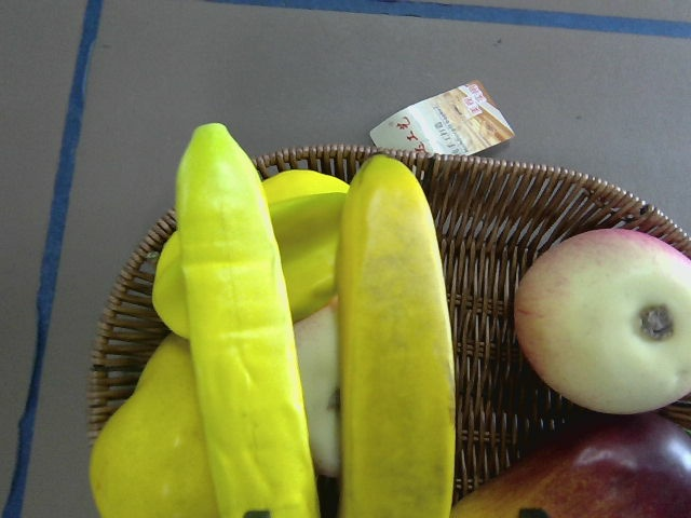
Depth difference? the spot at pixel (442, 183) vs. the spot at pixel (299, 461).
0.088 m
Does the camera see the spot at pixel (28, 446) at a greater distance than the spot at pixel (329, 454)? True or false?
True
Quick one: depth of the spot at pixel (459, 149)?
0.278 m
How far is the spot at pixel (463, 275) from where the picture was taken?
0.273 m
how far is the spot at pixel (299, 461) from the spot at pixel (442, 183) in real life
0.149 m
